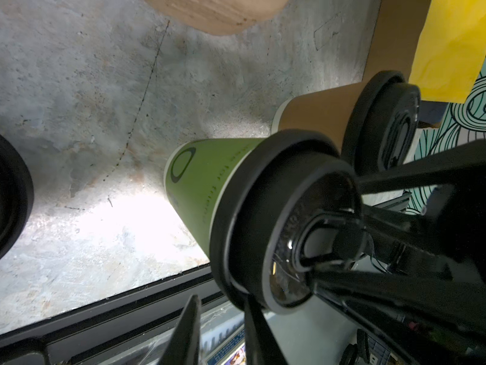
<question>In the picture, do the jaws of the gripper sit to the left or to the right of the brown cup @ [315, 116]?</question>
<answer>Left.</answer>
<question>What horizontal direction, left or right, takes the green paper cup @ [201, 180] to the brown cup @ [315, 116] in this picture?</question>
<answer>Right.</answer>
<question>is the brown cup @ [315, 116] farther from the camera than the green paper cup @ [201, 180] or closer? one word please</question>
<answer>Farther.</answer>
